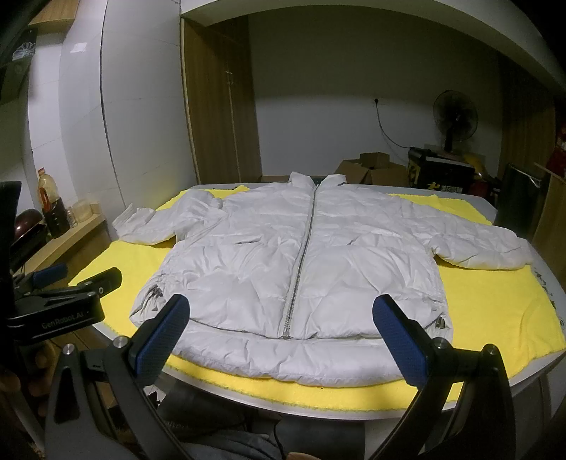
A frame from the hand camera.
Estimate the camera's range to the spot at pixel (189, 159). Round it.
97 cm.
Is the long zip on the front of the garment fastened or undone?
The zip on the front of the garment is fastened.
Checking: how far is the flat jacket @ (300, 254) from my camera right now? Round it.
41 cm.
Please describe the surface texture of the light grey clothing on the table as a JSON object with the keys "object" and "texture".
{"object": "light grey clothing", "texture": "puffy and slightly wrinkled"}
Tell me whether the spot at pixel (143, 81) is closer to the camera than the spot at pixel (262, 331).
No.
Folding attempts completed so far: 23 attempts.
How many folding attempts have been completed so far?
A total of 23 folding attempts have been completed so far.
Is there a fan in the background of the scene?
Yes, there is a fan in the background on the right-hand side.
